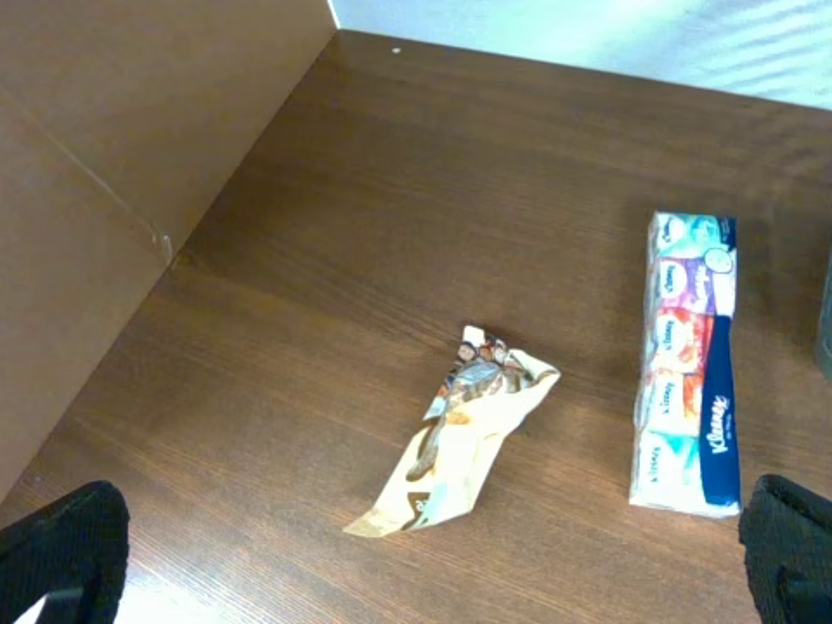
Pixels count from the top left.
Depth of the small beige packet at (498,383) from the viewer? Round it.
48 cm

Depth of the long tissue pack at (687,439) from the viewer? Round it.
44 cm

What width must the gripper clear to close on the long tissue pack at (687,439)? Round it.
7 cm

